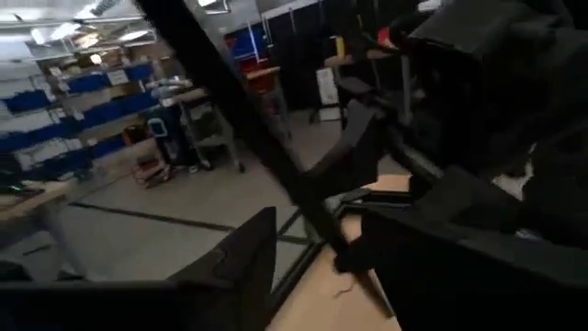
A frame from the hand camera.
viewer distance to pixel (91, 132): 169.9 in.
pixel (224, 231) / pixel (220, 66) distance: 93.2 in.
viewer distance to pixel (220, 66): 3.8 in.
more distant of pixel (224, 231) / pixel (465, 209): Pixel (224, 231).
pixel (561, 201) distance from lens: 5.7 in.
